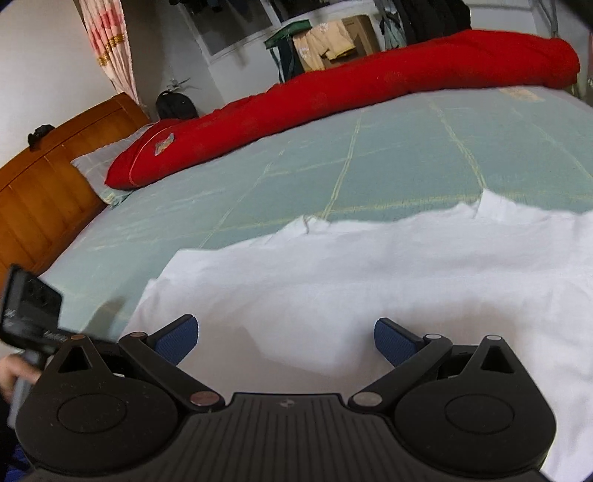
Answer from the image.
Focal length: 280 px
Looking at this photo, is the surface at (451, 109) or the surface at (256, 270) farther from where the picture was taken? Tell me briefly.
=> The surface at (451, 109) is farther.
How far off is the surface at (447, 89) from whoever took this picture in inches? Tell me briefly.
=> 19.4 inches.
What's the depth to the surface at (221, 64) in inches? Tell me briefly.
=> I'd say 79.9 inches.
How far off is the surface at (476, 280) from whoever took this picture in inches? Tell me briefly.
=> Somewhere near 5.2 inches.
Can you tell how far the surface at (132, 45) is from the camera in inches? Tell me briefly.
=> It's roughly 52.4 inches from the lens.
